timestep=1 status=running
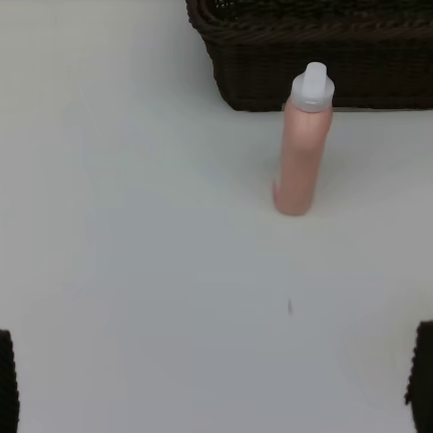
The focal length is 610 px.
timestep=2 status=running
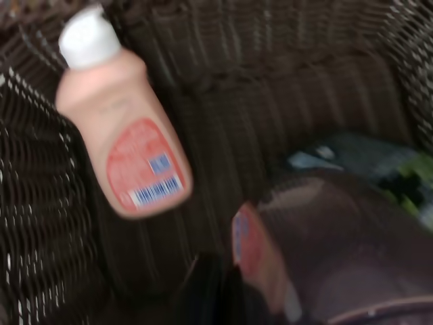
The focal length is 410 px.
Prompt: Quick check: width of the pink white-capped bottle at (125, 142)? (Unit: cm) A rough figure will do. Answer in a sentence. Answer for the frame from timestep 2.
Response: The real-world width of the pink white-capped bottle at (125, 142) is close to 4cm.

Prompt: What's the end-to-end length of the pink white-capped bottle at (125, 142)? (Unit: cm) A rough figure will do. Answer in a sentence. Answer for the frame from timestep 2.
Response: The true length of the pink white-capped bottle at (125, 142), not its pixel size, is 11cm.

